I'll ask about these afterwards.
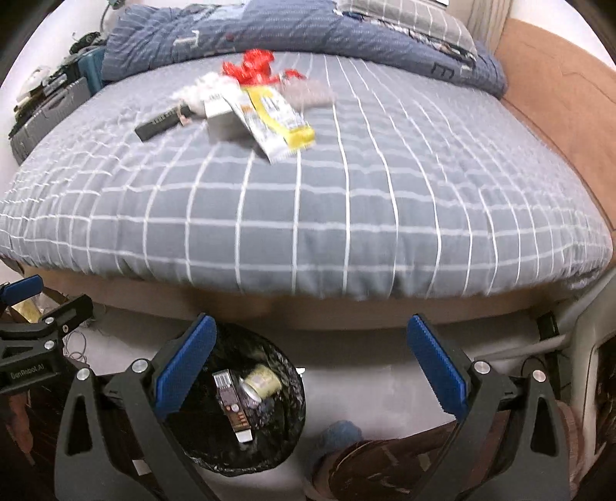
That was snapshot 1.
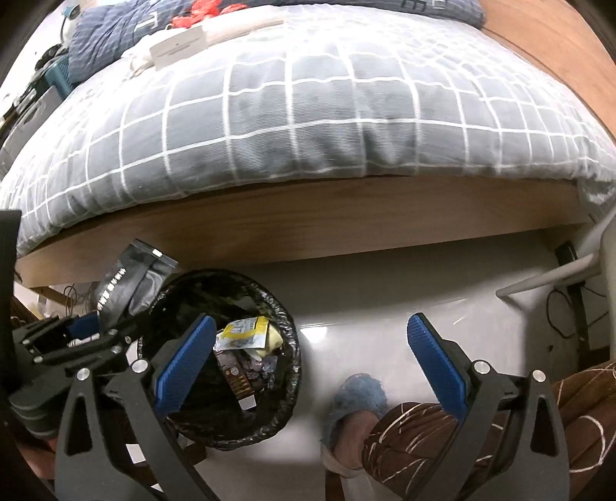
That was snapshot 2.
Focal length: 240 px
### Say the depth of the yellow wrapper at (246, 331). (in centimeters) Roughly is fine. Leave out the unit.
45

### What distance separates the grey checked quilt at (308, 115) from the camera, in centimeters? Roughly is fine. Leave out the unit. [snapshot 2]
14

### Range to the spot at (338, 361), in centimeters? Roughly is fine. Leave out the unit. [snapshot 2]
52

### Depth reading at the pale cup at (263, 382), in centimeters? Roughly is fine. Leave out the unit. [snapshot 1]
46

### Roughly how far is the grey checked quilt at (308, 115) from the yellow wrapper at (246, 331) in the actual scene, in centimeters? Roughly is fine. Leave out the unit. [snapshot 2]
42

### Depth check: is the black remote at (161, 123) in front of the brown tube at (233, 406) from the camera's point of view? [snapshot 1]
yes

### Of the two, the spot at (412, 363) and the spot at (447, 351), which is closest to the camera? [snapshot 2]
spot at (447, 351)

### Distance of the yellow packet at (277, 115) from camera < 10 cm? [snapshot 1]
no

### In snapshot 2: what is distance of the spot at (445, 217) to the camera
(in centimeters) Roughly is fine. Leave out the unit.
29

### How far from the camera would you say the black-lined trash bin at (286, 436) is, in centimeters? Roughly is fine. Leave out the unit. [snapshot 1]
30

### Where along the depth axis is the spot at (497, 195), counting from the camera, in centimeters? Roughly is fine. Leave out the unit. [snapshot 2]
25

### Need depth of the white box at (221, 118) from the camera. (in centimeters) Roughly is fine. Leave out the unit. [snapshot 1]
23

